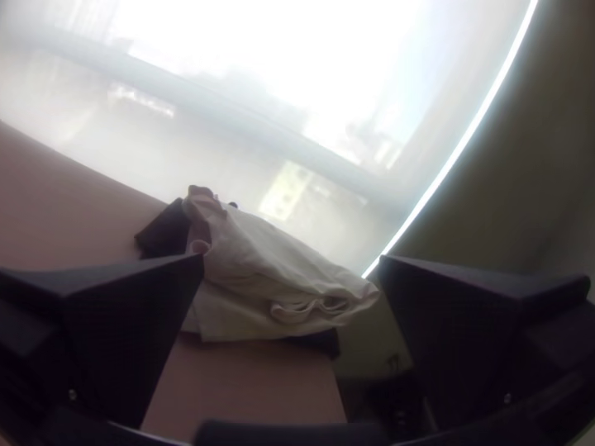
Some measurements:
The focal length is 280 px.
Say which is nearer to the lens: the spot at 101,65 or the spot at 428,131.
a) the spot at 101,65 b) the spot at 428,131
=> a
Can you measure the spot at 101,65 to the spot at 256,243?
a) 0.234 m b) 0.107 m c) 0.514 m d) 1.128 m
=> c
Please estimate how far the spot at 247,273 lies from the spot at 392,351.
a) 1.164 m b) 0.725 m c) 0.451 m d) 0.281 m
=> a
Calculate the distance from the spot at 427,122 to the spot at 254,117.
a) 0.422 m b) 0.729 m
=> a
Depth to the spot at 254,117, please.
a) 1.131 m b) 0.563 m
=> b
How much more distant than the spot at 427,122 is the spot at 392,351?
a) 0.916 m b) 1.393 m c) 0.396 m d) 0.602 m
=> d
